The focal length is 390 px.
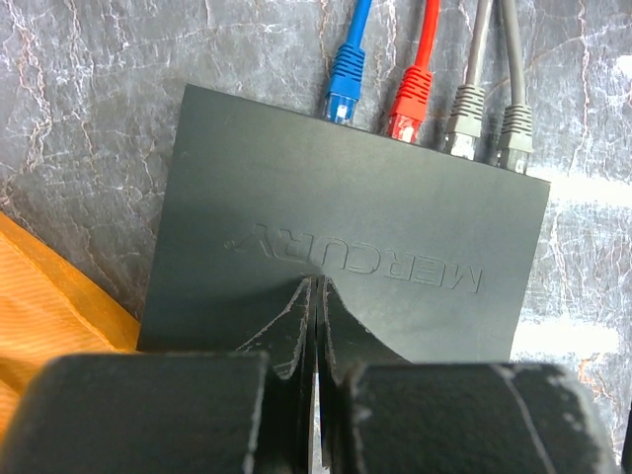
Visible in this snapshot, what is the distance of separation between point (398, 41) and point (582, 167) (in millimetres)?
120

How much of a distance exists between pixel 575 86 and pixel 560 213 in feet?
0.218

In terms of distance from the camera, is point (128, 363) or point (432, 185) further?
point (432, 185)

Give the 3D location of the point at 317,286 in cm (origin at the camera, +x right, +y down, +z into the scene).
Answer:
(-0.1, 1.7, 13.8)

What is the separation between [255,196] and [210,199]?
0.64 inches

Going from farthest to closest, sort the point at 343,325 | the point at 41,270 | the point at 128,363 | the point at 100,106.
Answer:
1. the point at 100,106
2. the point at 41,270
3. the point at 343,325
4. the point at 128,363

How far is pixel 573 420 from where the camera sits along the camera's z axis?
0.031 metres

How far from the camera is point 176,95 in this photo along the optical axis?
159 millimetres

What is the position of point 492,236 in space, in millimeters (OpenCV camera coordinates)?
(74, -1, 168)

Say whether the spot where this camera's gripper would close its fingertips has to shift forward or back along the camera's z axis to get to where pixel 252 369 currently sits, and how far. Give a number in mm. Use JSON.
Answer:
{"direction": "back", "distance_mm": 115}

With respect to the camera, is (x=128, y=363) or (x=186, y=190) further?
(x=186, y=190)

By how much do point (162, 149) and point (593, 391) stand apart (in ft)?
0.865

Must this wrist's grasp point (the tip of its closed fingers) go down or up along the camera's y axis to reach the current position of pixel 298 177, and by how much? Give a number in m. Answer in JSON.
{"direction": "up", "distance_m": 0.042}

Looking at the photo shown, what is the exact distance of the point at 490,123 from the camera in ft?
0.626

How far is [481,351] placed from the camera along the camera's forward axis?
0.566ft

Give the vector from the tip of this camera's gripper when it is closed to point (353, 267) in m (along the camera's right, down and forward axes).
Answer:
(0.014, -0.007, 0.007)

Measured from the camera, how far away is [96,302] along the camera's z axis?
0.146 metres

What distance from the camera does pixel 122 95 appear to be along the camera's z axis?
0.508 feet

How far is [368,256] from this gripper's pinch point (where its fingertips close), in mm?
25

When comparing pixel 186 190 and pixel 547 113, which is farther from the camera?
pixel 547 113

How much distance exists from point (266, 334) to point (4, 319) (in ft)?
0.379

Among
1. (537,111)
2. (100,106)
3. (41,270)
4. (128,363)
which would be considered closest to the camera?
(128,363)

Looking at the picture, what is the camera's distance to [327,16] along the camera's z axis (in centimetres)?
16.9

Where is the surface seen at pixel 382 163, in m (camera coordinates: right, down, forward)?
(0.024, -0.030, 0.154)

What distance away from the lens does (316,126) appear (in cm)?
14.7

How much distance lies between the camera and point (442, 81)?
18.3 cm

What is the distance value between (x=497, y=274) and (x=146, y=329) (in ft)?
0.478
